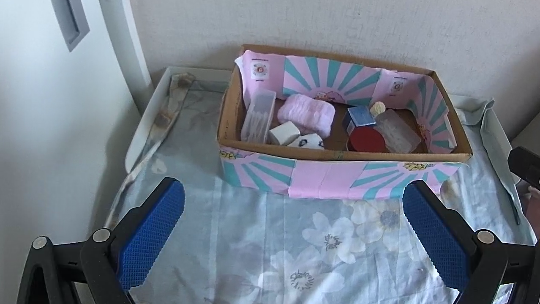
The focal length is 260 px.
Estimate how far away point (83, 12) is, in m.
0.225
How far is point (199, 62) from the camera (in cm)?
40.7
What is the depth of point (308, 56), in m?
0.376
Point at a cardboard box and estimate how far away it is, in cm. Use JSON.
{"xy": [333, 171], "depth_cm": 30.3}
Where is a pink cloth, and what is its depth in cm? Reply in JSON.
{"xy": [312, 114], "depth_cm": 39.5}
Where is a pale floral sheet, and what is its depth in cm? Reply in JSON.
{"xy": [253, 272], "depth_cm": 29.8}
